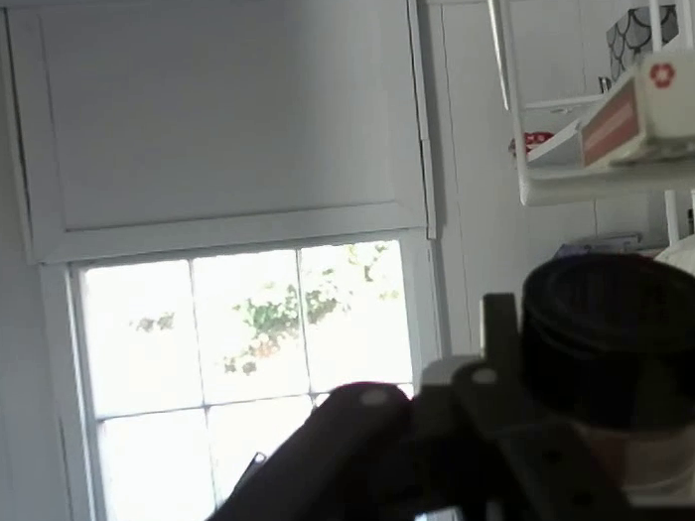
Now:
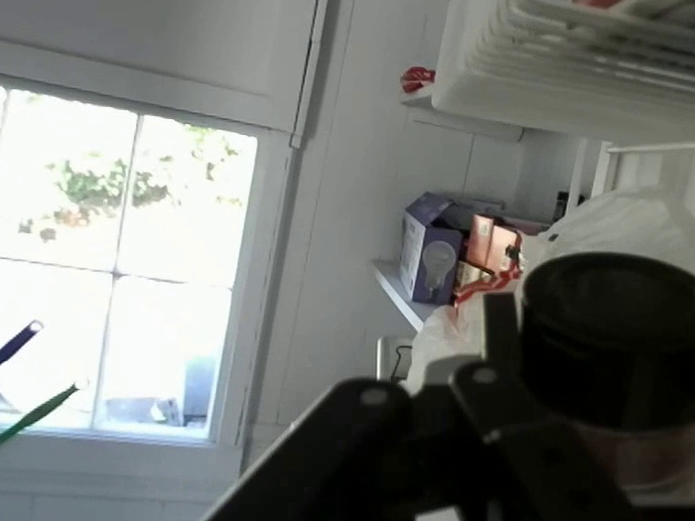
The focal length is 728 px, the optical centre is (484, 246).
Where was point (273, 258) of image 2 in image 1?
[440, 343]
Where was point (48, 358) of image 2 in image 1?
hidden
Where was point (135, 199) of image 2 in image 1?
[311, 316]
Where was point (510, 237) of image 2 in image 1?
hidden
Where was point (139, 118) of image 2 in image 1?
[297, 251]
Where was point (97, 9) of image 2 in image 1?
[242, 171]
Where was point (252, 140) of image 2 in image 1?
[394, 241]
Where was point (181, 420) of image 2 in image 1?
hidden
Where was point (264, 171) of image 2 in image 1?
[411, 265]
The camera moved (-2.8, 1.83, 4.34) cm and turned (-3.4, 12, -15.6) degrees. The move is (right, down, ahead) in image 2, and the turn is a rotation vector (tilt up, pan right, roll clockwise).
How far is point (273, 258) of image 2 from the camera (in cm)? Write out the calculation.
Match in image 1: (440, 343)
Lens distortion: small
Without the rotation = (440, 343) rotated by (3.4, -12, 15.6) degrees = (265, 266)
Disparity in x = 265 - 273 = -8 px, too small to triangulate
Depth ~ 146.1 cm
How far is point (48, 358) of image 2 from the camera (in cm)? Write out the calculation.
Match in image 1: hidden, so can't triangulate
Depth ~ 142.6 cm
